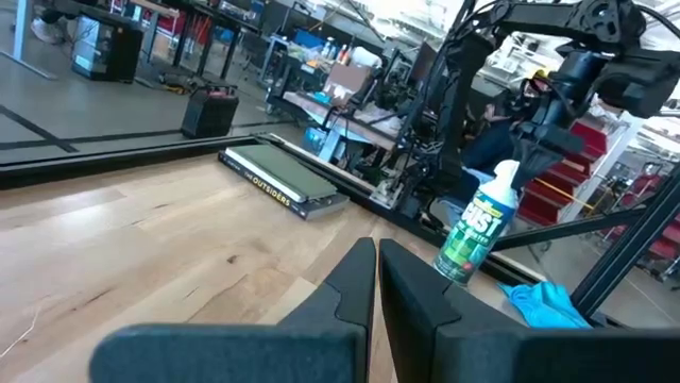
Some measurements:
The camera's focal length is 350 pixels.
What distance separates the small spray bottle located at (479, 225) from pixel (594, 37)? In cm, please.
approximately 30.2 cm
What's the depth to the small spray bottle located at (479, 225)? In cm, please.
approximately 56.5 cm
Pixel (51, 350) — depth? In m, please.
approximately 0.228 m
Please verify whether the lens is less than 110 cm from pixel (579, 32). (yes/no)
yes
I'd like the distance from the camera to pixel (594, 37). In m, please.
approximately 0.450 m
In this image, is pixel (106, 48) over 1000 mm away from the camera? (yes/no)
yes
